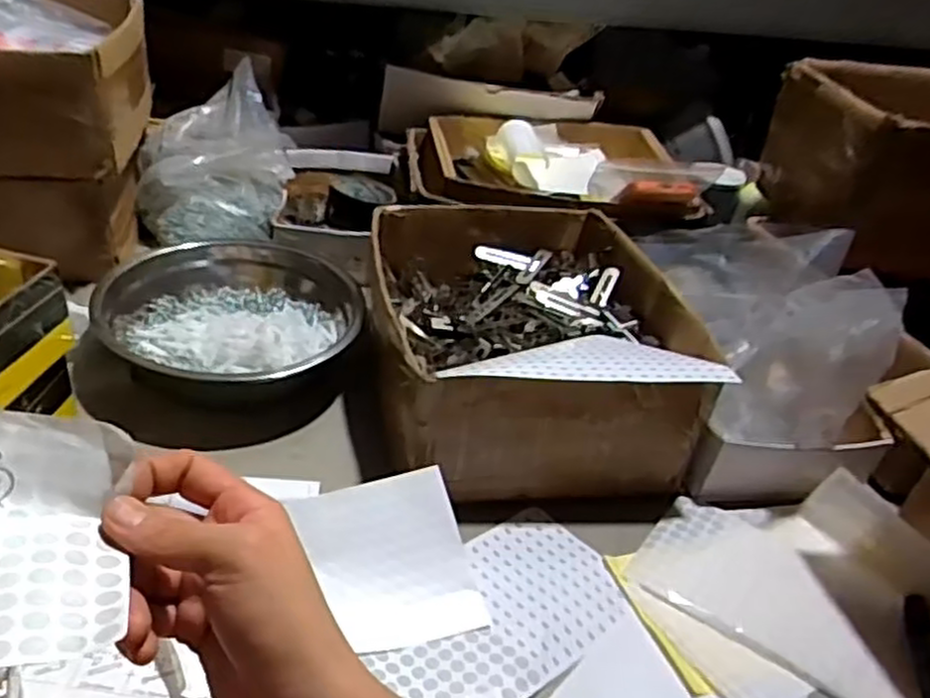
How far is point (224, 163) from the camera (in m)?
0.846
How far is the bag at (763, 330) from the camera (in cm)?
70.9
